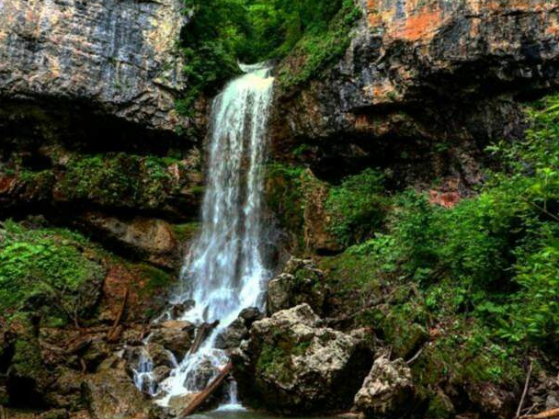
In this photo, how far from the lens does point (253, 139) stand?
14.8 m

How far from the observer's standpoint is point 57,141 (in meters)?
14.1

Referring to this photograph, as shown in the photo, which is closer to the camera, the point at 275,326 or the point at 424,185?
the point at 275,326

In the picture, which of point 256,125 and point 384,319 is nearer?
point 384,319

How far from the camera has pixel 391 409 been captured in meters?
6.44

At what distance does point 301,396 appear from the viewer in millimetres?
7044

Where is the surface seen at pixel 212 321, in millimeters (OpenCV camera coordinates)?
(-1681, 2806, 11598)

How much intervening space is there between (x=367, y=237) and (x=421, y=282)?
311 cm

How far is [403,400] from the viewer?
21.3 feet

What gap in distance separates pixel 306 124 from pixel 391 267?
238 inches

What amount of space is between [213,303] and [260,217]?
3045 mm

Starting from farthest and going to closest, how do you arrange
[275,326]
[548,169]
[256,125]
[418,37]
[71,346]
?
[256,125]
[418,37]
[71,346]
[275,326]
[548,169]

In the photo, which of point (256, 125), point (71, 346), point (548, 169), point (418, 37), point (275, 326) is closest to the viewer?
point (548, 169)

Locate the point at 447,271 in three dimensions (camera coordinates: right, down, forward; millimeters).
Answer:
(3259, 1197, 8837)

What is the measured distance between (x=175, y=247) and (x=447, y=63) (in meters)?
9.33

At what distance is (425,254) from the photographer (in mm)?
9127

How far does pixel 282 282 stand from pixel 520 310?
448 centimetres

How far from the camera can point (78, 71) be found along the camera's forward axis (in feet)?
42.1

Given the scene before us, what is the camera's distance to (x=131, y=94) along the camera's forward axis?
13629 millimetres

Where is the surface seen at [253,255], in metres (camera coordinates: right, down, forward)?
(-0.77, 1.36, 13.43)

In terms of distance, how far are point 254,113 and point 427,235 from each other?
25.8 feet

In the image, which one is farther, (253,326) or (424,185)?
(424,185)

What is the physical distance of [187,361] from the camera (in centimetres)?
948
